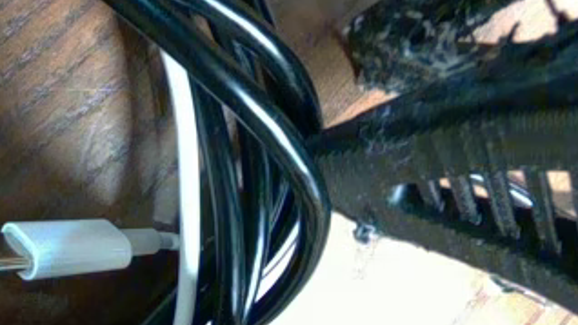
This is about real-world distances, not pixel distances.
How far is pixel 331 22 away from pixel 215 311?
0.182 feet

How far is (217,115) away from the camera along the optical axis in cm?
9.0

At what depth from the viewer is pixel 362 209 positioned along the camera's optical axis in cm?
9.3

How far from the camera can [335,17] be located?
0.111m

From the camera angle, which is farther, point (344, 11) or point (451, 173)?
point (344, 11)

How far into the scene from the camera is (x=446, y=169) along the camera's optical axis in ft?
0.251

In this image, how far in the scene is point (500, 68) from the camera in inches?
2.60

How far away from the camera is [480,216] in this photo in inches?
3.29

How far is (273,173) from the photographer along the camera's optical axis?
0.097m

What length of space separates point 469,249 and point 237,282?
3.5 centimetres

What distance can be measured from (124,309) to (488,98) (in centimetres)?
6.7

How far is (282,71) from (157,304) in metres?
0.045

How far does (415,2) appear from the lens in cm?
9.8

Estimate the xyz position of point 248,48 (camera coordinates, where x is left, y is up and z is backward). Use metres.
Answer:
(0.006, 0.016, -0.085)

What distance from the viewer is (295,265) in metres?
0.100

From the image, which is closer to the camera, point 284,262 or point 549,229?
point 549,229

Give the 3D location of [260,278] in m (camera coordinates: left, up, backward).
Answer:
(0.005, -0.019, -0.097)

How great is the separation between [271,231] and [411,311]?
5.4 centimetres

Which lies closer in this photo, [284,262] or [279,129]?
[279,129]

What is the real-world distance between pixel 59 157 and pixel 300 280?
0.147 ft

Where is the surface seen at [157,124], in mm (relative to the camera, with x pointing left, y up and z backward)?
(22, 6, -95)
